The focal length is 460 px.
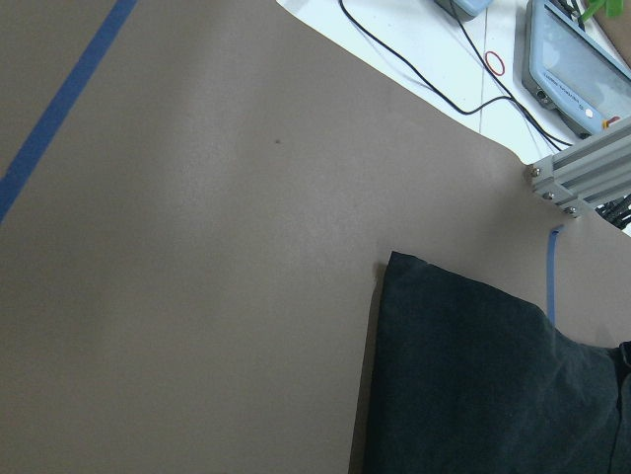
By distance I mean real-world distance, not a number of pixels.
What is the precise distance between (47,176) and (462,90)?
0.54m

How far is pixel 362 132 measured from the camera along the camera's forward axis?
0.35m

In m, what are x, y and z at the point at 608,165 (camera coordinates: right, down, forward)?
(0.247, -0.063, 0.386)

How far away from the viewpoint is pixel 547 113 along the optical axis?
0.71m

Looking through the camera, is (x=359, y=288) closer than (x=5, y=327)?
No

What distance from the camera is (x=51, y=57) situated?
0.25 m

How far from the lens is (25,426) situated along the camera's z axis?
19.7 cm

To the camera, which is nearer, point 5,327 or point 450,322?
point 5,327

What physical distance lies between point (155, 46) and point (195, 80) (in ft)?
0.10

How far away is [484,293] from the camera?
0.35m

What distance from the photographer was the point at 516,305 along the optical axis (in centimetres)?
35.4

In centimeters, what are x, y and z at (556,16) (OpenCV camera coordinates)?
(40.6, -37.7, 77.1)

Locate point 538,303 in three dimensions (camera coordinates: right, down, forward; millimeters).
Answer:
(192, 55, 394)

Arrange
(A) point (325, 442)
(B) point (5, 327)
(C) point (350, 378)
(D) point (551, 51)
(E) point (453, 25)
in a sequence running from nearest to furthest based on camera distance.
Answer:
(B) point (5, 327), (A) point (325, 442), (C) point (350, 378), (E) point (453, 25), (D) point (551, 51)

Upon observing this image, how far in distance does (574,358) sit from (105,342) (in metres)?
0.36

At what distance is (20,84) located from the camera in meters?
0.24

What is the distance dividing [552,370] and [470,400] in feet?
0.32

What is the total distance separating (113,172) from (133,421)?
0.13 m

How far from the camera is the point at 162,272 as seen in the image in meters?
0.25

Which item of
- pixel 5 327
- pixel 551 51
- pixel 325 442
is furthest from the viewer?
pixel 551 51

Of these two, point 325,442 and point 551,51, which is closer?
point 325,442

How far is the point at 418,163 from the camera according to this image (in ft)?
1.23

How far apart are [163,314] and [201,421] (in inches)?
2.27
